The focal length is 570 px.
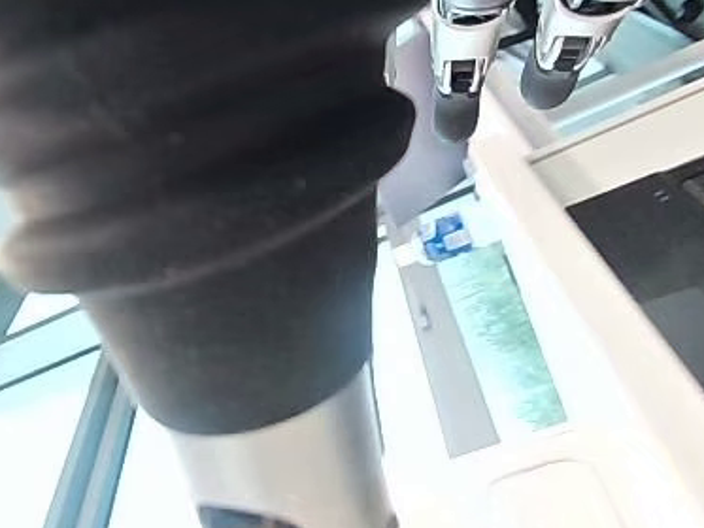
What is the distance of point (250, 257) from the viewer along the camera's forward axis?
5.1 cm

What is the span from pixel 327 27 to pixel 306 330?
28 millimetres

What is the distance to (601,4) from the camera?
136 mm

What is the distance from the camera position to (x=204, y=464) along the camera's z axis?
0.202 ft

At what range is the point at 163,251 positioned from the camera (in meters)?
0.05

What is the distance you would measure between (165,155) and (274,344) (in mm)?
21

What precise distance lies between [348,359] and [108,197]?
1.13 inches

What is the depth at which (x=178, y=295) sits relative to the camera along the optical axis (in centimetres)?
5.3

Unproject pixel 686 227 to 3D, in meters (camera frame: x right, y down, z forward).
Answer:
(0.316, -0.036, 0.582)

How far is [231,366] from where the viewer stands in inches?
2.22

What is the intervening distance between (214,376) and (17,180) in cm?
2.6

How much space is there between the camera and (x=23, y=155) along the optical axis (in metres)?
0.04

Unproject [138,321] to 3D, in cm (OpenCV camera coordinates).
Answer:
(-2.1, 0.6, 5.4)

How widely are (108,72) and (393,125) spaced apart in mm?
25

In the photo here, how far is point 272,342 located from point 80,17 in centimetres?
3.3

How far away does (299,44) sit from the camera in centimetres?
4.7

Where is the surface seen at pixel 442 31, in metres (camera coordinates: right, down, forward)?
(0.024, -0.063, 0.156)

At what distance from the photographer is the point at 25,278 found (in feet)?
0.16
